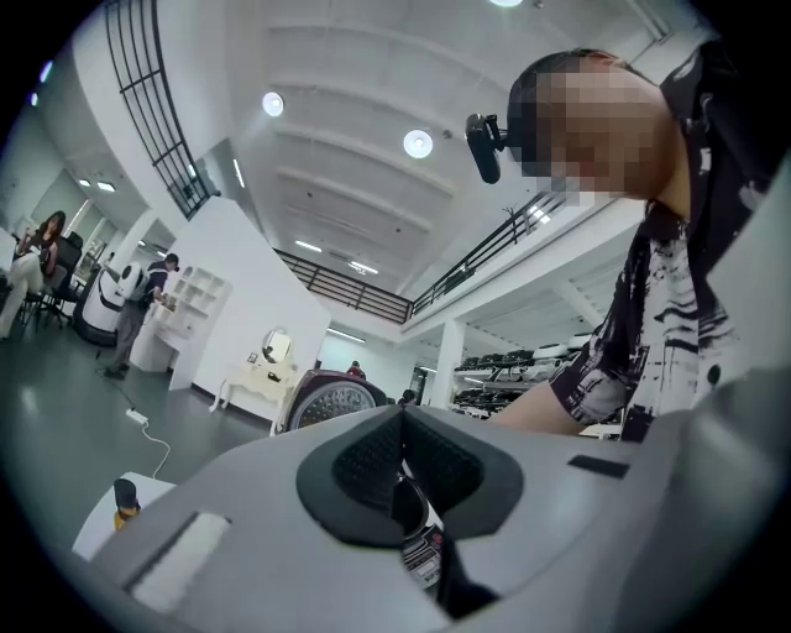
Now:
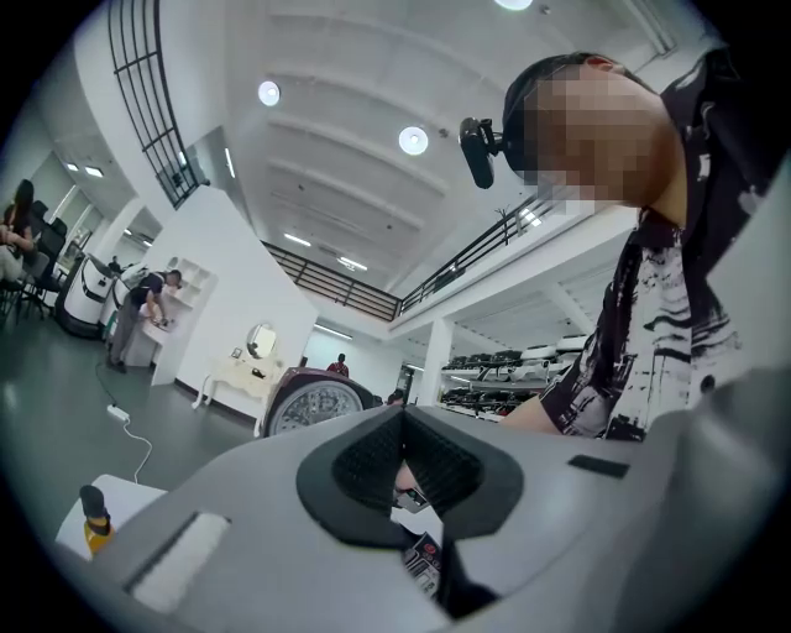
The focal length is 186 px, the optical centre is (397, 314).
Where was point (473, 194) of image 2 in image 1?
[481, 194]
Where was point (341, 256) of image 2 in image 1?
[352, 261]
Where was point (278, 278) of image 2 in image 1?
[291, 284]
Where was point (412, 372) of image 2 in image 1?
[425, 374]
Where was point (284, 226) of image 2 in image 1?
[295, 233]
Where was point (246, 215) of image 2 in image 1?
[257, 224]
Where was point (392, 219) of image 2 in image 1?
[401, 222]
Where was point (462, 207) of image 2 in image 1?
[470, 207]
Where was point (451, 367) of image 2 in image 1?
[463, 368]
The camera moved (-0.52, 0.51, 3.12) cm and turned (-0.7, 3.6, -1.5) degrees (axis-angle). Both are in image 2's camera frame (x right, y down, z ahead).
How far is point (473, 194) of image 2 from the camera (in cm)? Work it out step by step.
Same point in image 1: (481, 194)
Lens distortion: too large to triangulate
Depth by eye ≈ 374.7 cm
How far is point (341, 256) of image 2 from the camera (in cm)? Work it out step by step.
Same point in image 1: (352, 261)
Lens distortion: small
With the camera's turn undone = (352, 261) rotated by (0.7, -3.6, 1.5) degrees = (341, 256)
Disparity in x = 341 - 341 = 0 px, too small to triangulate
Depth by eye ≈ 800.7 cm
